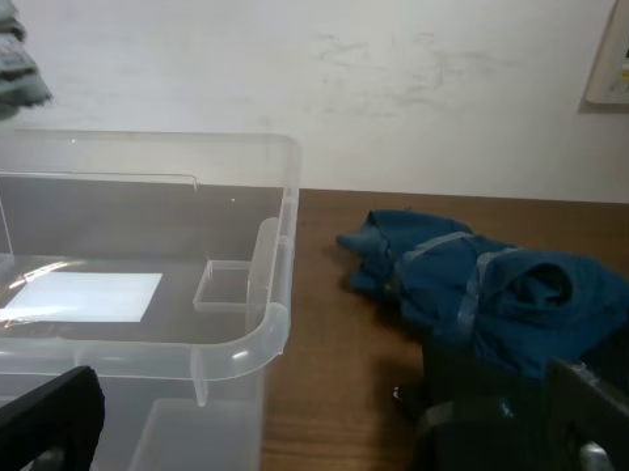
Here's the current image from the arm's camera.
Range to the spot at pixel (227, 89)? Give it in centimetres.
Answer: Approximately 56.6 centimetres
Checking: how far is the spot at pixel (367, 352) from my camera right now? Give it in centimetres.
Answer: Approximately 34.4 centimetres
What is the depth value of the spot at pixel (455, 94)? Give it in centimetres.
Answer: Approximately 56.4 centimetres
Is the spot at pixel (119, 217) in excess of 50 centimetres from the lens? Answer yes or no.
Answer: No
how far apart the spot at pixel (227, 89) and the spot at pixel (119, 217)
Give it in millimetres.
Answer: Approximately 245 millimetres
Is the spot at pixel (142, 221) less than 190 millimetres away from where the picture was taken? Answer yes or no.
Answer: No
